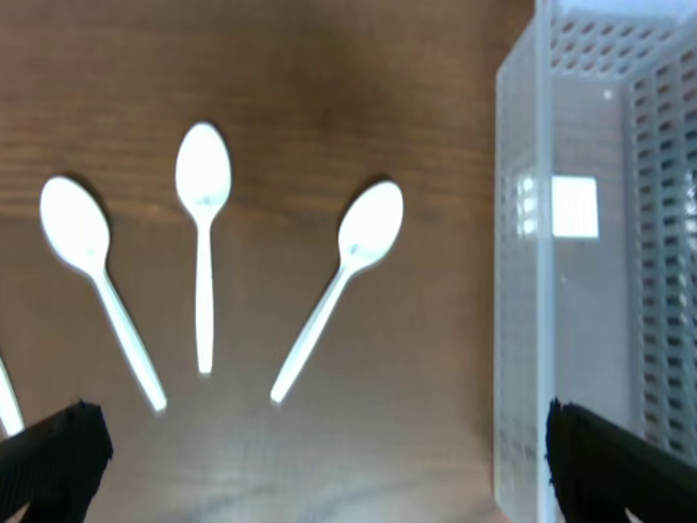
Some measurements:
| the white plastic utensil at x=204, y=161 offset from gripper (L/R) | 8 centimeters left. |
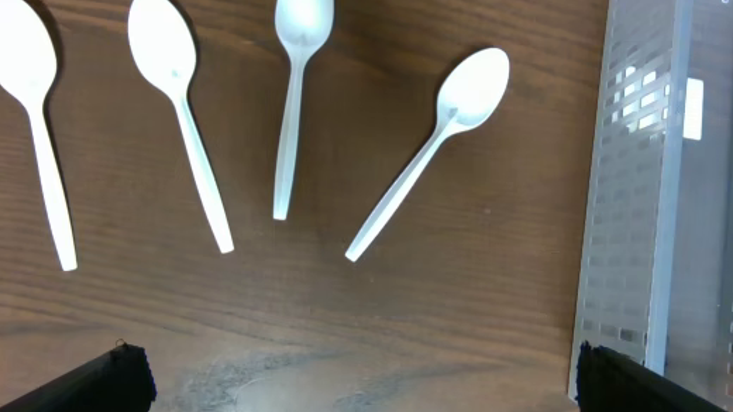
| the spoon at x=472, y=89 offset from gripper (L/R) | 8 centimeters right. |
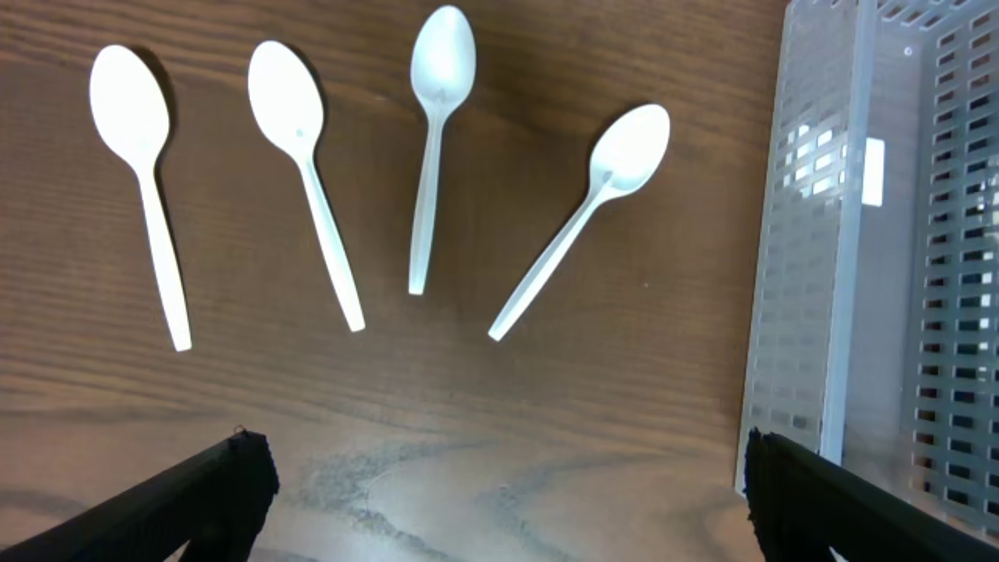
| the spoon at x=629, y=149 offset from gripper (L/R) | 8 centimeters right. |
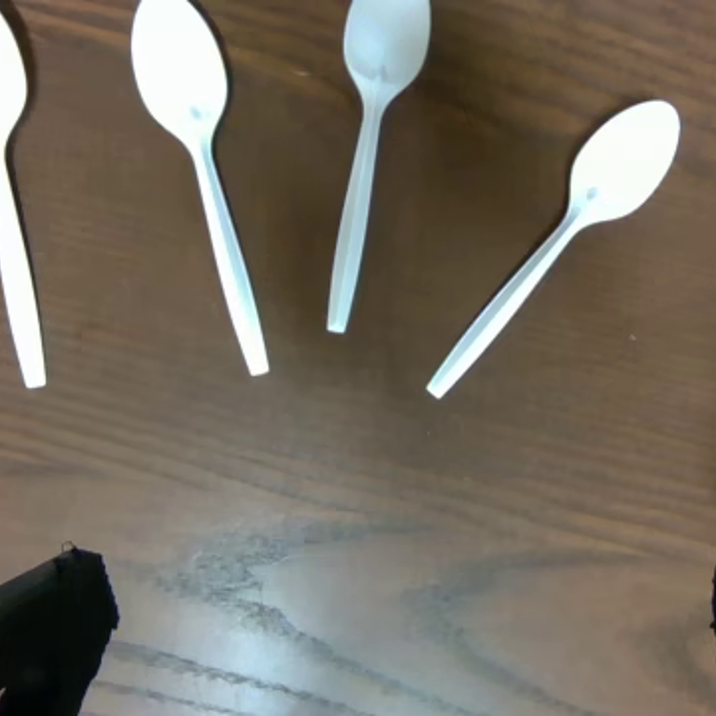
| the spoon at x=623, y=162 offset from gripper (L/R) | 10 centimeters right. |
